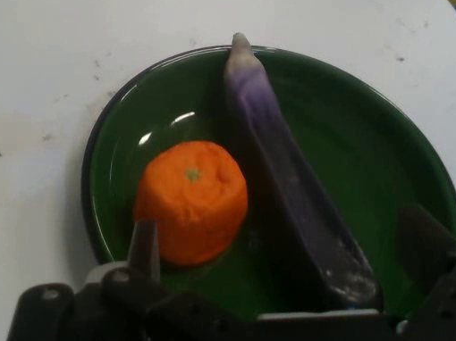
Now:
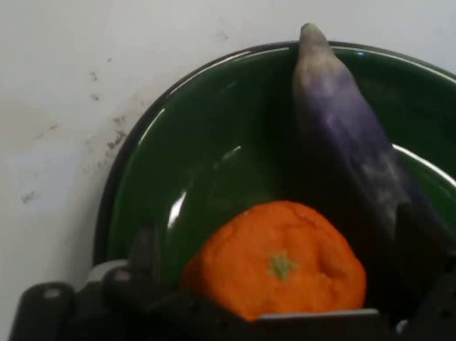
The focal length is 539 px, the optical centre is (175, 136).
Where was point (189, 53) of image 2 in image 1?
[163, 51]
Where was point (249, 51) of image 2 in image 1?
[197, 51]
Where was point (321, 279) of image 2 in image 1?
[216, 183]
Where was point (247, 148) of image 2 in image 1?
[195, 116]
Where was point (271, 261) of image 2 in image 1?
[187, 172]
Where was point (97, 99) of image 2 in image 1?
[97, 79]
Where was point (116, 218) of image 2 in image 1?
[100, 148]
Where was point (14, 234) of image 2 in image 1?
[37, 160]
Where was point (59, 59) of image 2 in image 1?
[72, 51]
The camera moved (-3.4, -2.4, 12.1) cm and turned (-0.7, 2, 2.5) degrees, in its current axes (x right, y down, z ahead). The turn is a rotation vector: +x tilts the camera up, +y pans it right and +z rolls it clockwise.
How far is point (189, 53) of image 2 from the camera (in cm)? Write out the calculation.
Same point in image 1: (163, 51)
Lens distortion: small
Without the rotation = (163, 51) rotated by (0.7, -2, -2.5) degrees = (140, 45)
Disparity in x = 140 − 189 = -49 px
Pixels from centre = 140 − 175 = -35 px
Depth = (focal length × move right − pixels from centre × move ahead) ÷ disparity = (539 × (-3.4) − (-35) × 12.1) ÷ (-49) = (-1832.6 − (-423.5)) ÷ (-49) = -1409.1 ÷ (-49) = 28.8 cm
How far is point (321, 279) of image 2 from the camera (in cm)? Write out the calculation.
Same point in image 1: (216, 183)
Lens distortion: small
Without the rotation = (216, 183) rotated by (0.7, -2, -2.5) degrees = (199, 175)
Disparity in x = 199 − 321 = -122 px
Pixels from centre = 199 − 175 = 24 px
Depth = (focal length × move right − pixels from centre × move ahead) ÷ disparity = (539 × (-3.4) − 24 × 12.1) ÷ (-122) = (-1832.6 − 290.4) ÷ (-122) = -2123 ÷ (-122) = 17.4 cm
